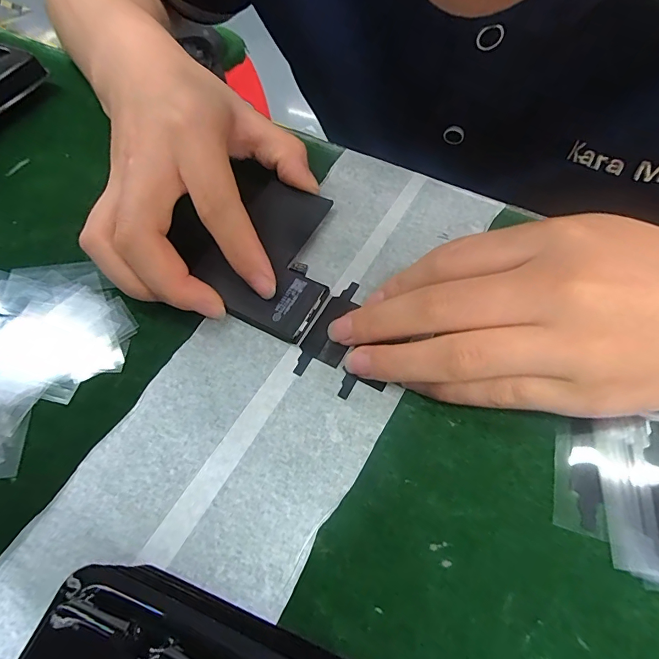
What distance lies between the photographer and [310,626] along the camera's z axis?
0.125m

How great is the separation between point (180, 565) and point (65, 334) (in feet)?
0.362

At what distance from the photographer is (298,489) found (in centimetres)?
14.5

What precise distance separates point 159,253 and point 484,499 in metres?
0.152

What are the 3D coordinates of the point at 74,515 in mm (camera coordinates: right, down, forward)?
(-90, 65, 143)

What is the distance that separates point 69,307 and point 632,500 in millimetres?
237

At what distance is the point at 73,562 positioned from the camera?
136 millimetres

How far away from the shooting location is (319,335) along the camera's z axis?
177mm

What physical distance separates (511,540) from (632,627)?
38 mm

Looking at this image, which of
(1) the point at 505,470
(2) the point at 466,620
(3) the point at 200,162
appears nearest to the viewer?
(2) the point at 466,620

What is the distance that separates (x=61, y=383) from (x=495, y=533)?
0.176 meters

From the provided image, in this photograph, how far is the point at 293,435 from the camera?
0.509 feet

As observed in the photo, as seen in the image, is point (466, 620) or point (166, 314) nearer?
point (466, 620)

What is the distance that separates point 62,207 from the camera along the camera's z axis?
0.723ft

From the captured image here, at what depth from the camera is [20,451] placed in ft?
0.508

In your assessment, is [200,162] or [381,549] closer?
[381,549]

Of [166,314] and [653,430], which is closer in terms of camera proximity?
[653,430]

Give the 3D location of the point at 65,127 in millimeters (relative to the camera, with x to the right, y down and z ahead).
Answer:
(-169, -129, 260)

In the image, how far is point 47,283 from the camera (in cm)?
19.4

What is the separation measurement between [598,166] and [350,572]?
0.205 meters

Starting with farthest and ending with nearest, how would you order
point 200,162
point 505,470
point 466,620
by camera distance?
point 200,162
point 505,470
point 466,620

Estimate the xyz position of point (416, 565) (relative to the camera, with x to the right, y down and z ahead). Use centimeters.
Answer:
(2.8, 7.7, 13.2)

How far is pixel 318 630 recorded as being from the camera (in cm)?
12.4
